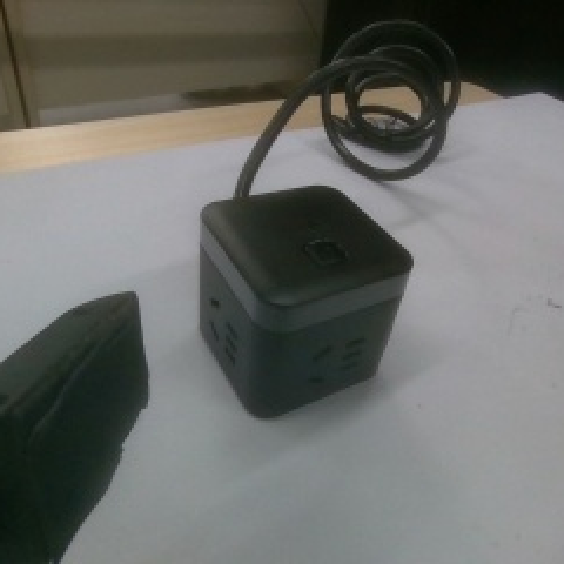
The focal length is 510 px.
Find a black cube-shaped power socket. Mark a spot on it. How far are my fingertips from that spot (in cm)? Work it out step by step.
Where the fingertips would meet: at (363, 311), depth ~ 11.2 cm
Black cube-shaped power socket: at (304, 266), depth ~ 16.1 cm
Forward = object depth - fingertip depth = 16.1 - 11.2 = 4.9 cm
Right of the fingertips ~ -1.4 cm
Down from the fingertips ~ -1.1 cm
Total distance = sqrt(forward**2 + right**2 + down**2) = sqrt(4.9**2 + (-1.4)**2 + (-1.1)**2) = 5.2 cm
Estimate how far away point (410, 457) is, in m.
0.179
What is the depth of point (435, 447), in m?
0.184
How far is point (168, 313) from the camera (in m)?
0.216
